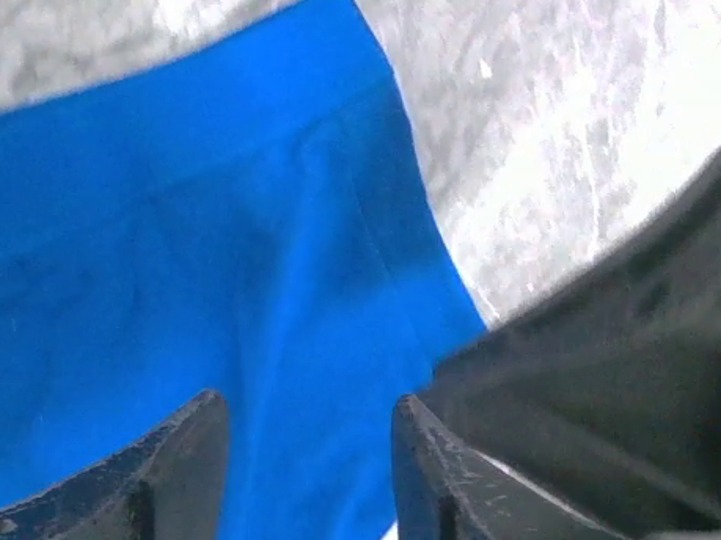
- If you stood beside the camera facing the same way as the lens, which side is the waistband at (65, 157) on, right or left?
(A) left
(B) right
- (A) left
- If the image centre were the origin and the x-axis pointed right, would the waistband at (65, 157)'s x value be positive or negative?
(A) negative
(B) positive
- (A) negative
